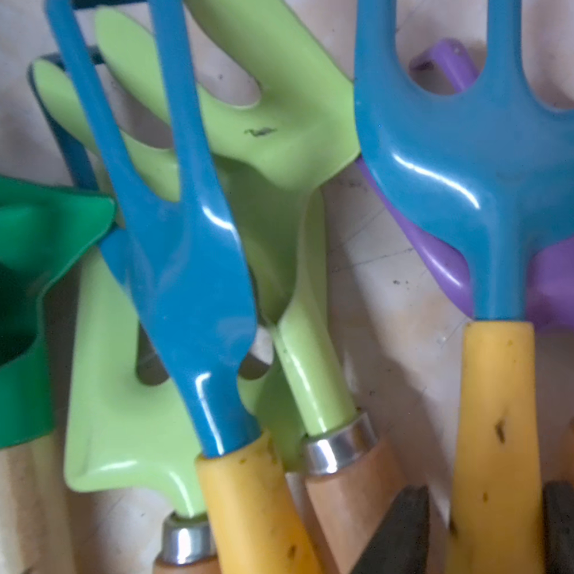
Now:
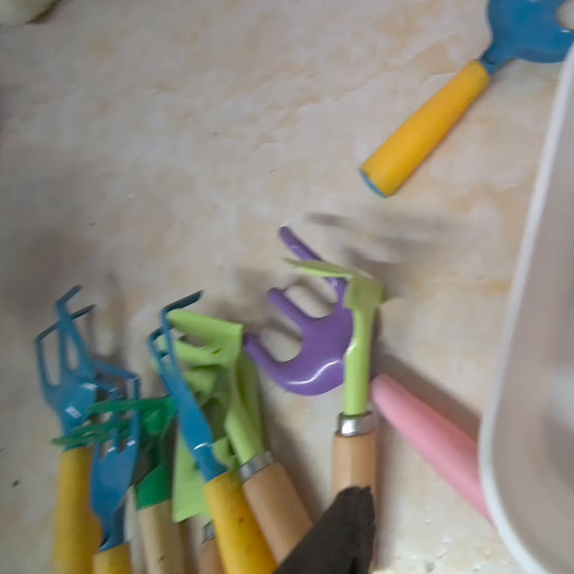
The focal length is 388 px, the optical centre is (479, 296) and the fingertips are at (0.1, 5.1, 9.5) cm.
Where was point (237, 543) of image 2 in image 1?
out of view
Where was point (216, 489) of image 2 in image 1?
[240, 478]
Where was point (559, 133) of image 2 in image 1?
out of view
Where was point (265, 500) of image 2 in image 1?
[368, 527]
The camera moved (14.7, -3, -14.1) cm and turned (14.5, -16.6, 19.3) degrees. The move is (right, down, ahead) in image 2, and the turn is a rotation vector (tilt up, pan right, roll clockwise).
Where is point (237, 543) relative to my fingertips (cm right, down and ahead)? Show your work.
In image 1: out of view, so can't triangulate
Estimated depth: about 22.3 cm
Right of the camera: about -14.0 cm
Down from the camera: about 13.3 cm
Offset = (right, down, depth) - fingertips = (-14.0, 13.3, 22.3) - (0.1, 5.1, 9.5) = (-14.1, 8.2, 12.8) cm
Between the fingers? no
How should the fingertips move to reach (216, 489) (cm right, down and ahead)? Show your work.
In image 1: (240, 478)
Lens distortion: small
Without the rotation = (240, 478) rotated by (-14.5, 16.6, -19.3) degrees = (436, 645)
Disparity in x = 436 - 216 = 220 px
Pixels from centre = 436 - 479 = -43 px
Depth = (focal length * move right - pixels from centre * move ahead) / disparity = (388 * 14.7 - (-43) * (-14.1)) / 220 = (5703.6 - 606.3) / 220 = 5097.3 / 220 = 23.2 cm
Right of the camera: about -15.8 cm
Down from the camera: about 10.8 cm
Offset = (right, down, depth) - fingertips = (-15.8, 10.8, 23.2) - (0.1, 5.1, 9.5) = (-15.9, 5.7, 13.7) cm
Between the fingers? no
